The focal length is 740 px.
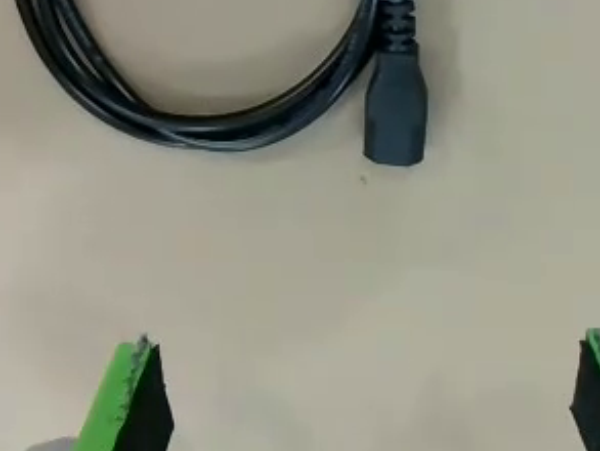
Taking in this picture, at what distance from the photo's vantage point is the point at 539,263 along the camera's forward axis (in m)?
0.293

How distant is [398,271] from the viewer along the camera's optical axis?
0.309 m

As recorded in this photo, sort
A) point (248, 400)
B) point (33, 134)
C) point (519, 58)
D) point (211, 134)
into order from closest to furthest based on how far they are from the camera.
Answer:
point (519, 58) → point (211, 134) → point (33, 134) → point (248, 400)

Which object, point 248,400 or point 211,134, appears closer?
point 211,134

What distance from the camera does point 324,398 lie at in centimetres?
34.8

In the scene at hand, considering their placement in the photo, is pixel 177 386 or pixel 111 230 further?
pixel 177 386

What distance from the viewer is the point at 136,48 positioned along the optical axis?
0.290m

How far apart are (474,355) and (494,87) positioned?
123 mm

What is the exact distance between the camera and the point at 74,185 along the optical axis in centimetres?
32.6

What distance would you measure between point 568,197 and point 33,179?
23.4 centimetres

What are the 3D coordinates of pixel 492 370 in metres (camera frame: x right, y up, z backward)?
(0.085, -0.066, -0.322)

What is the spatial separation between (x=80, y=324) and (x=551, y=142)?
0.240 metres

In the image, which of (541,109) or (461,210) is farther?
(461,210)

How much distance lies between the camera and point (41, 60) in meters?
0.294

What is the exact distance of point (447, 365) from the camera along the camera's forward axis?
32.6cm

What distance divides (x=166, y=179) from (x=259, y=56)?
0.228ft

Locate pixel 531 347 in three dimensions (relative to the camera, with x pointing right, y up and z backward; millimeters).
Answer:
(100, -55, -312)

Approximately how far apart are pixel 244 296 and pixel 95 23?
0.134m

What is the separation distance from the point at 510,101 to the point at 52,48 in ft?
0.608

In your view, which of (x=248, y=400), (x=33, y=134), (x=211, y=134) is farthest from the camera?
(x=248, y=400)

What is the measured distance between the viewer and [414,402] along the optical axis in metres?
0.339

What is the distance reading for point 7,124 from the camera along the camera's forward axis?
0.320 metres

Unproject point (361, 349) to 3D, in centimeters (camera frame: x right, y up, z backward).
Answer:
(2.7, -5.6, -33.1)
